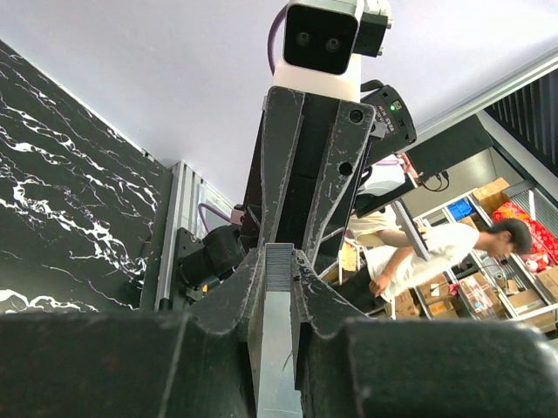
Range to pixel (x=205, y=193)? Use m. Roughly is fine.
Maybe 0.85 m.
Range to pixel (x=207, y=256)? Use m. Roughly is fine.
Maybe 0.59 m.
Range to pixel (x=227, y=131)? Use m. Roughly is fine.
Maybe 0.79 m.
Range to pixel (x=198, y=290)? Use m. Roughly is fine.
Maybe 0.63 m.
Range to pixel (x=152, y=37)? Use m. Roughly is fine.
Maybe 0.61 m.
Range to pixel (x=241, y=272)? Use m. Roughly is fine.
Maybe 0.11 m.
